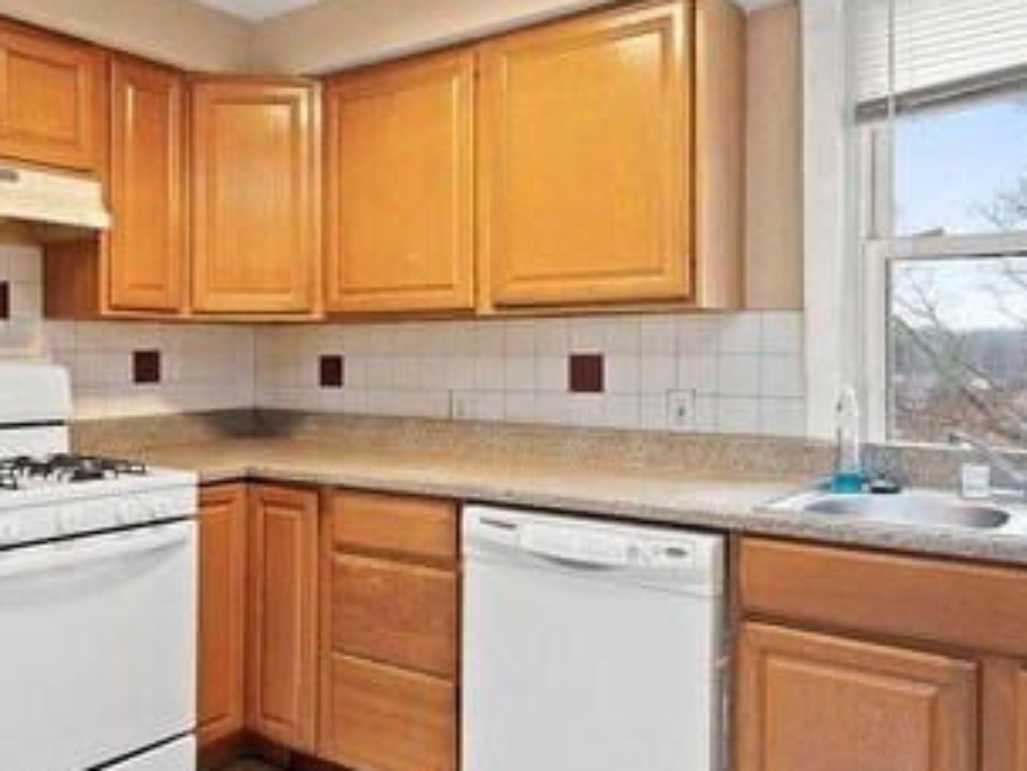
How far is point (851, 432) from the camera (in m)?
2.33
